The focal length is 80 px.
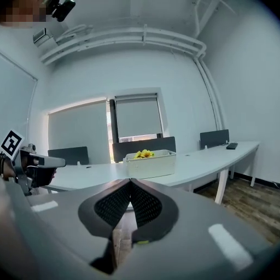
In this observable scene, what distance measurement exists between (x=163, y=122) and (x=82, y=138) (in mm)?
1278

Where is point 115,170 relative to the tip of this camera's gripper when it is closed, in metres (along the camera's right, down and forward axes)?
(-0.204, 0.234, 0.601)

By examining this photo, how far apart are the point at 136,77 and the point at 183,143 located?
1196 mm

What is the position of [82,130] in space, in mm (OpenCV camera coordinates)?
(-887, -146, 1094)

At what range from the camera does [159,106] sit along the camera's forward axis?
4.224 ft

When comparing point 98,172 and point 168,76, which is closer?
point 98,172

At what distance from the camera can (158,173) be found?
1.709 ft

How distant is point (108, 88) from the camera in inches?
40.63

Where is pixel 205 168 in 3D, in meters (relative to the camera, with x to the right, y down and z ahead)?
(0.479, 0.209, 0.507)

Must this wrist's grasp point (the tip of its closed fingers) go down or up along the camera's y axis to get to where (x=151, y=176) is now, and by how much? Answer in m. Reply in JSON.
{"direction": "down", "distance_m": 0.192}

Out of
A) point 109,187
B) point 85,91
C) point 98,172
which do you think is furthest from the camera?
point 85,91

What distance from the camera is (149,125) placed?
4.188 ft

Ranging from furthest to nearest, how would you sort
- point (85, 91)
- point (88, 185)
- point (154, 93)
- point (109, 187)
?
point (154, 93) → point (85, 91) → point (88, 185) → point (109, 187)

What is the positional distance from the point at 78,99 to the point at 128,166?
49.86 inches

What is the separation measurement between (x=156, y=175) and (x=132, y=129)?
0.85 m

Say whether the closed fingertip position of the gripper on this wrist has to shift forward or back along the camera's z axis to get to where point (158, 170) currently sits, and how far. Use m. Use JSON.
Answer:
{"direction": "forward", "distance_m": 0.413}

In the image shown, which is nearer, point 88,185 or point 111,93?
point 88,185

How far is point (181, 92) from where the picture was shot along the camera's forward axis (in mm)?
1159

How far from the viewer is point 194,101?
1188 mm

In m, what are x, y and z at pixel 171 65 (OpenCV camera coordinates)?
(0.618, -1.358, 1.170)

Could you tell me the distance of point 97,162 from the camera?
1112mm

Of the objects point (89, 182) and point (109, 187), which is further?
point (89, 182)

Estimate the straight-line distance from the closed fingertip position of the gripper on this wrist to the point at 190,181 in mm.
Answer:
520

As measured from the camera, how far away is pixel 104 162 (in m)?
1.12

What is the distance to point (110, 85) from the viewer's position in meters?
1.04

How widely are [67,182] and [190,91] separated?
1.98 m

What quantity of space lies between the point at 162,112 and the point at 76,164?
1450 millimetres
